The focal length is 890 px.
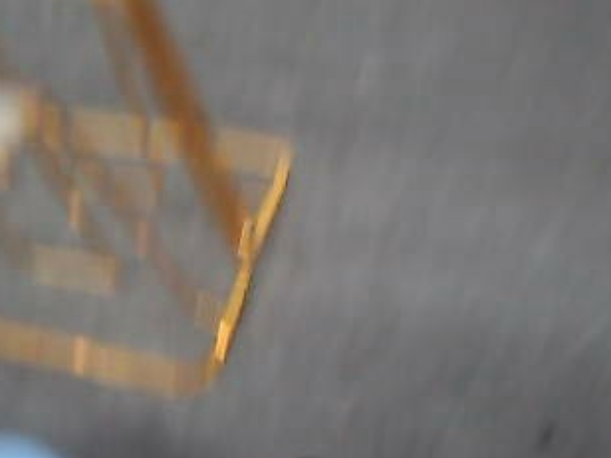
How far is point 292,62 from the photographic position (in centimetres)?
45.7

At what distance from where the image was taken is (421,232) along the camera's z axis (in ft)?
1.267

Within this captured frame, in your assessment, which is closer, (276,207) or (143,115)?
(276,207)

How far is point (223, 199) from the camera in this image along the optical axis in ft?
1.150

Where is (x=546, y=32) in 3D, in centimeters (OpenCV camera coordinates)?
(11.6, -9.4, 44.2)

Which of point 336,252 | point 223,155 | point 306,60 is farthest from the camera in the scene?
point 306,60

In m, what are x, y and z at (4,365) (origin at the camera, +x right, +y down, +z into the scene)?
(-0.128, 0.058, 0.377)

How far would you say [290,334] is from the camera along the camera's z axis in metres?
0.367

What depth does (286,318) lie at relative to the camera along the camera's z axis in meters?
0.371

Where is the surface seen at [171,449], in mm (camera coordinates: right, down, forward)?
(-52, 86, 344)

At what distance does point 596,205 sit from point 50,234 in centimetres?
24.3

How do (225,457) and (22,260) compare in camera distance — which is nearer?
(225,457)

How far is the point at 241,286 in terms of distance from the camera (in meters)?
0.380

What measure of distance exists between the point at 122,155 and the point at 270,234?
93 millimetres

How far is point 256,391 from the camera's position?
1.161ft

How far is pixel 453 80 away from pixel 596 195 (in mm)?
92

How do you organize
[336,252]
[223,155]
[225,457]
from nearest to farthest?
[225,457], [336,252], [223,155]

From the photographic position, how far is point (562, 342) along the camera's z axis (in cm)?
34.8

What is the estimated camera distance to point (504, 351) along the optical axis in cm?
34.9

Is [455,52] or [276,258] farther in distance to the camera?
[455,52]

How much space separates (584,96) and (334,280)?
0.478ft

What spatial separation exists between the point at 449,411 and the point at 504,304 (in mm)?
52

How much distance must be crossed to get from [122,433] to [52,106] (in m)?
0.193
